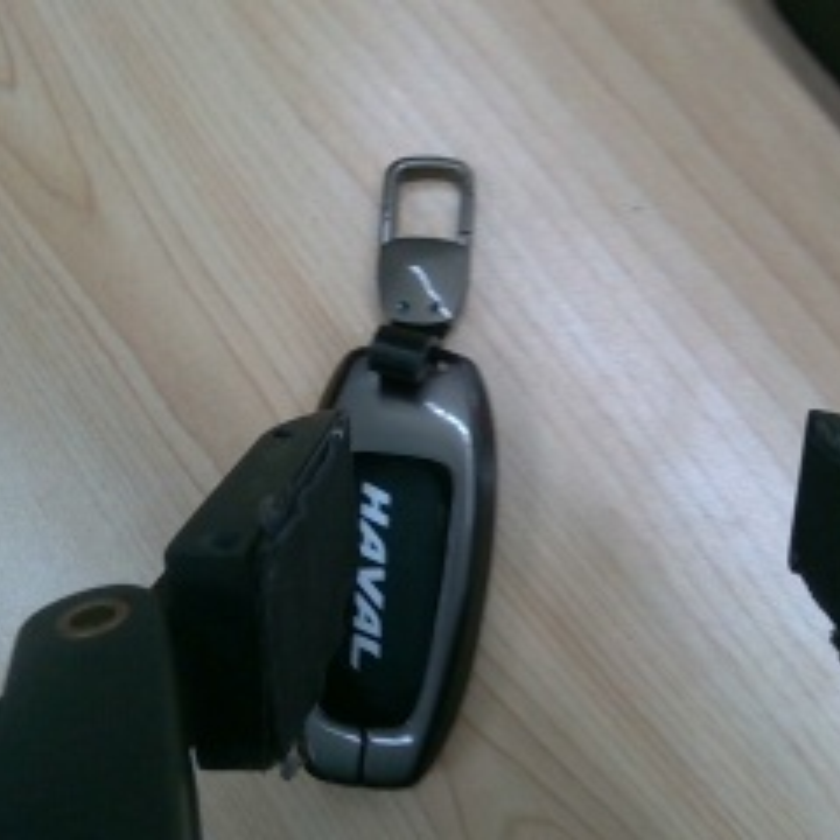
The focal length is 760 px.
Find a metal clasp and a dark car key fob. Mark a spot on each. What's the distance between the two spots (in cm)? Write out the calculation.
Metal clasp: pixel (421, 260), depth ≈ 17.1 cm
Dark car key fob: pixel (404, 390), depth ≈ 15.4 cm
Offset in the image plane ≈ 3.0 cm
Depth offset = 17.1 - 15.4 = 1.7 cm
Total distance = √(offset in the image plane² + depth offset²) = √(3.0² + 1.7²) = 3.4 cm
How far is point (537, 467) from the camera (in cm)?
17.1
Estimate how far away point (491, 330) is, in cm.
17.7
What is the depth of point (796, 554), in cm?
10.2
